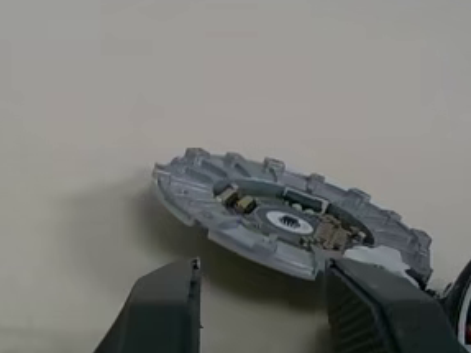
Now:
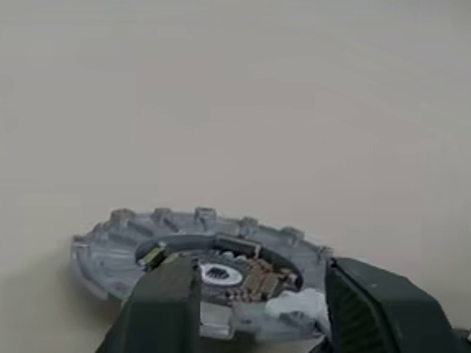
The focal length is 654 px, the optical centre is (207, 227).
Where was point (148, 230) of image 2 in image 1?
[222, 171]
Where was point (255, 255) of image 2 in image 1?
[322, 210]
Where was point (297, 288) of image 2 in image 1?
[369, 244]
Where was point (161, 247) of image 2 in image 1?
[234, 188]
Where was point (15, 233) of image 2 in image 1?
[82, 158]
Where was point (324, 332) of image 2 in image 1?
hidden
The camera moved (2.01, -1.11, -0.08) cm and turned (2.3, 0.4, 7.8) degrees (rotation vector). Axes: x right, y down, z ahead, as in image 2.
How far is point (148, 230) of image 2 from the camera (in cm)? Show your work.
Same point in image 1: (222, 171)
Lens distortion: small
Corrected for the turn = (222, 171) rotated by (-2.3, -0.4, -7.8) degrees = (211, 196)
Shift in x = 211 - 148 = 63 px
Pixels from centre = 211 - 207 = 4 px
Depth = (focal length * move right - pixels from centre * move ahead) / shift = (654 * 2.01 - 4 * (-0.08)) / 63 = (1314.54 - (-0.32)) / 63 = 1314.86 / 63 = 20.9 cm
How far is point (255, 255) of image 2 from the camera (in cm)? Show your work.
Same point in image 1: (322, 210)
Lens distortion: small
Corrected for the turn = (322, 210) rotated by (-2.3, -0.4, -7.8) degrees = (316, 221)
Shift in x = 316 - 255 = 61 px
Pixels from centre = 316 - 207 = 109 px
Depth = (focal length * move right - pixels from centre * move ahead) / shift = (654 * 2.01 - 109 * (-0.08)) / 61 = (1314.54 - (-8.72)) / 61 = 1323.26 / 61 = 21.7 cm
